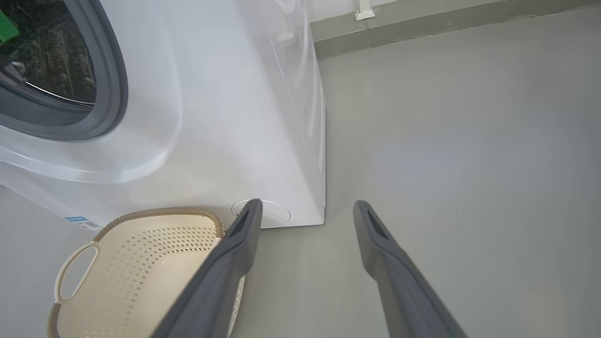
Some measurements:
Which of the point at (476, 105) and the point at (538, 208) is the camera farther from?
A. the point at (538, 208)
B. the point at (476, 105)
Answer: B
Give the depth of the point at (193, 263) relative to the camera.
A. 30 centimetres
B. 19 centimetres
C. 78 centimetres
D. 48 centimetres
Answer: D
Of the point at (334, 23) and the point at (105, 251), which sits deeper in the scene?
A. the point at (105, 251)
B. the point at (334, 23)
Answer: B
